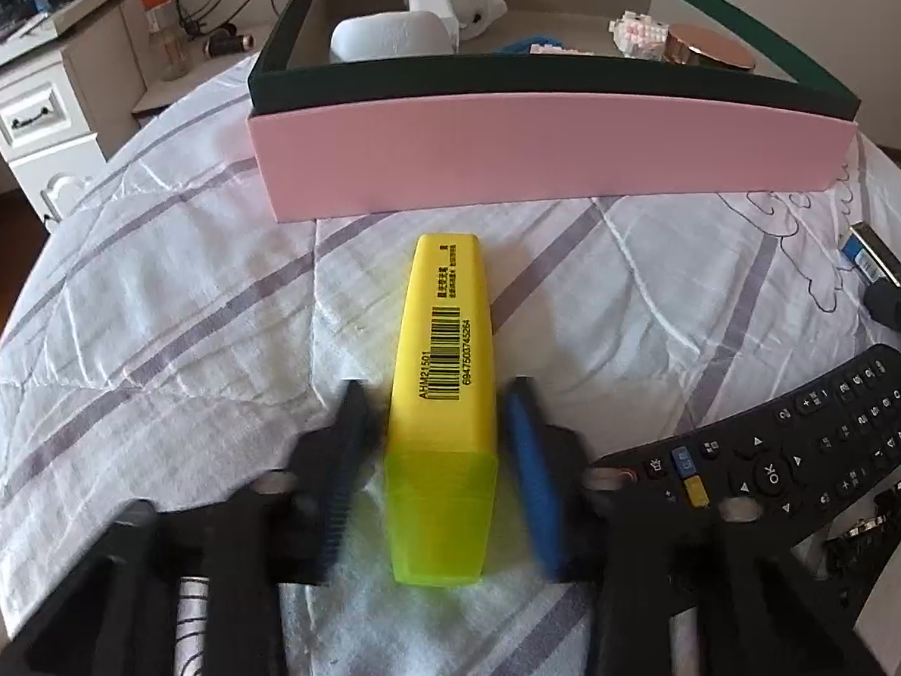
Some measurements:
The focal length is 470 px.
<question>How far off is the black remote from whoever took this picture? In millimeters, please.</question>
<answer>92</answer>
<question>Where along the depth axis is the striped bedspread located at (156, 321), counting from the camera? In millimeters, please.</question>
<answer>133</answer>
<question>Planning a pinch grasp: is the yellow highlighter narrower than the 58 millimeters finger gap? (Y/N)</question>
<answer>Y</answer>
